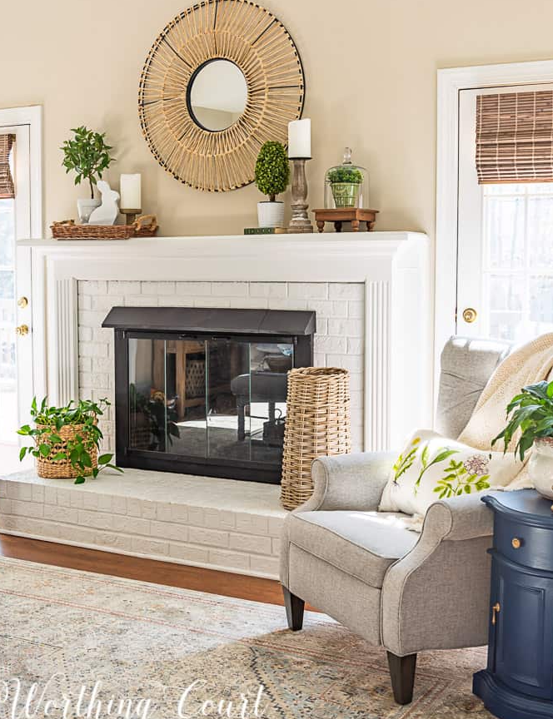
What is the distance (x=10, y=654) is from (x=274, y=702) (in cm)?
90

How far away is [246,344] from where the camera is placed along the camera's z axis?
13.6 ft

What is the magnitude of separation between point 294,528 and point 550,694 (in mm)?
932

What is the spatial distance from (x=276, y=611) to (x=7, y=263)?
2.70 meters

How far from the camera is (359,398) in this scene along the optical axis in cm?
393

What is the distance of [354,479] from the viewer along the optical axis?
3.11m

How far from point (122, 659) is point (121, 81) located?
287 centimetres

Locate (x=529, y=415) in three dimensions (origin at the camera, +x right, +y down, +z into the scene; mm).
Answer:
(687, 153, 2467)

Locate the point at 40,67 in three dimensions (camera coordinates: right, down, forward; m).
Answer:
(-1.23, -1.52, 4.73)

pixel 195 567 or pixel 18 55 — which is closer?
pixel 195 567

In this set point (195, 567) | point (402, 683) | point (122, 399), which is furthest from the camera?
point (122, 399)

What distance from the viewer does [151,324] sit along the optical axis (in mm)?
4297

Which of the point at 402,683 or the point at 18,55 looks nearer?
the point at 402,683

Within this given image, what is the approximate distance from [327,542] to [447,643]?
0.46 meters

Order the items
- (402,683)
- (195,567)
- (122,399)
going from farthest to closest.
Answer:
(122,399)
(195,567)
(402,683)

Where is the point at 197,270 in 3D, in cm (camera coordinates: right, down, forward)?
(-37, -42, 423)

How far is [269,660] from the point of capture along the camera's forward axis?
9.36ft

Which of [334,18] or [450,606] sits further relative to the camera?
[334,18]

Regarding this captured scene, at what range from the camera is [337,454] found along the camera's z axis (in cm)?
353

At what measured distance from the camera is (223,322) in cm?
412

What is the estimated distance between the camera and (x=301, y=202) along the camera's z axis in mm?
3975

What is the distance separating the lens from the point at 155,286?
14.3ft

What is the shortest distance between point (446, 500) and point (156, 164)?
2.58 metres
